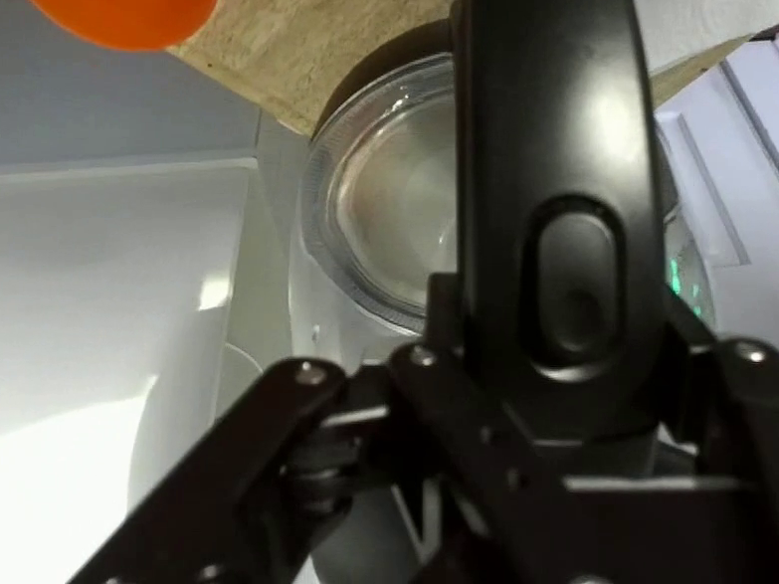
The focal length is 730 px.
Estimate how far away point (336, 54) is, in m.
0.393
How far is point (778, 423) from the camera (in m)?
0.098
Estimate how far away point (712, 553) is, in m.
0.084
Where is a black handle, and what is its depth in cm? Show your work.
Pixel: (554, 122)
Edges: (458, 165), (654, 160)
Apparent span = √((654 - 458)² + (165 - 160)²) = 196 px
Real span ≈ 3.7 cm
Distance from the camera = focal length · real span / apparent span = 730 · 3.7 / 196 = 13.8 cm
